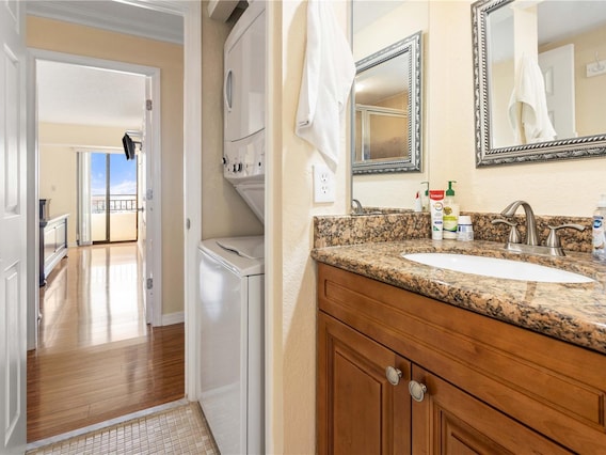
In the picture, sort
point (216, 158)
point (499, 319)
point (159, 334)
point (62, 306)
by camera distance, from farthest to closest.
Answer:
point (62, 306)
point (159, 334)
point (216, 158)
point (499, 319)

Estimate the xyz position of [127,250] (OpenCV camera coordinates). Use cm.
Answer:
(-355, 47, 729)

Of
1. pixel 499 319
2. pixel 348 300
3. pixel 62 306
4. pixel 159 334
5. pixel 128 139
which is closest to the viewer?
pixel 499 319

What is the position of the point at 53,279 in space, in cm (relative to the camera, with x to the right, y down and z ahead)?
(-323, 67, 469)

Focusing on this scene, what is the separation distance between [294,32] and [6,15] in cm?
106

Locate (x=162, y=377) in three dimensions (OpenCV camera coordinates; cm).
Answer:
(-87, 93, 223)

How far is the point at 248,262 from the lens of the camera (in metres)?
1.28

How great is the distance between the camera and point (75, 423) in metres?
1.76

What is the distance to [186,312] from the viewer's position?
6.55 feet

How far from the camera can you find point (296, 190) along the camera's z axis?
1.10 metres

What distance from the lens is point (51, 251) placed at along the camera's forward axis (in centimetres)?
506

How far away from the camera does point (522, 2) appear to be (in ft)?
3.96

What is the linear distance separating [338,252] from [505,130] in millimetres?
773

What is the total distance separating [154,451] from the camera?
5.15ft

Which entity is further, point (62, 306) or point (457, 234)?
point (62, 306)

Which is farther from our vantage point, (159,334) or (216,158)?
(159,334)

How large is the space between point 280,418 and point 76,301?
3.40m

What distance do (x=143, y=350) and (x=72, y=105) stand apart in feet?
16.0

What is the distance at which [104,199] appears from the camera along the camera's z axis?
27.4 feet

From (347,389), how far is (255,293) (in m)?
0.42

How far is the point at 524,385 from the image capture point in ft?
1.84

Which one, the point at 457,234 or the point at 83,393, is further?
the point at 83,393

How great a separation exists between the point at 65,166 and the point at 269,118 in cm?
811
